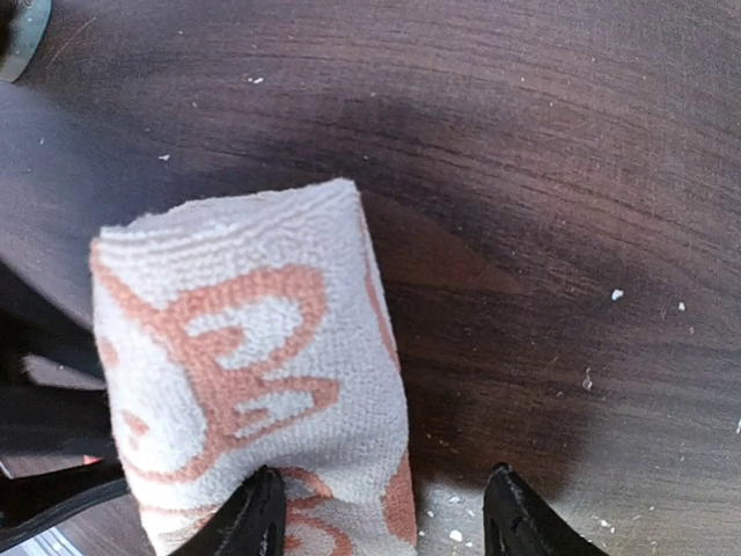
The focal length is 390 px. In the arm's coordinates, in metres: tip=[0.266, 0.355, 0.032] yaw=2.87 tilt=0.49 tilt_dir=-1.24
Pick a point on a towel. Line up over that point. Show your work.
Towel: at (248, 348)
Where the gripper would land: (382, 485)
Gap right in the image ≈ -0.009 m
Gap up in the image ≈ 0.044 m
Image right, in the arm's axes = (cos(yaw), sin(yaw)) = (cos(2.87), sin(2.87)) = (-0.963, 0.268)
Image up, in the arm's axes = (-sin(yaw), cos(yaw)) = (-0.268, -0.963)
Move = gap right * image right + gap up * image up = -0.009 * (-0.963, 0.268) + 0.044 * (-0.268, -0.963) = (-0.003, -0.045) m
Target = tip + move = (0.266, 0.355) + (-0.003, -0.045) = (0.263, 0.310) m
Distance to move = sqrt((-0.003)^2 + (-0.045)^2) = 0.045 m
Lined up before moving (within 0.02 m)? 0.045 >= 0.02, so no
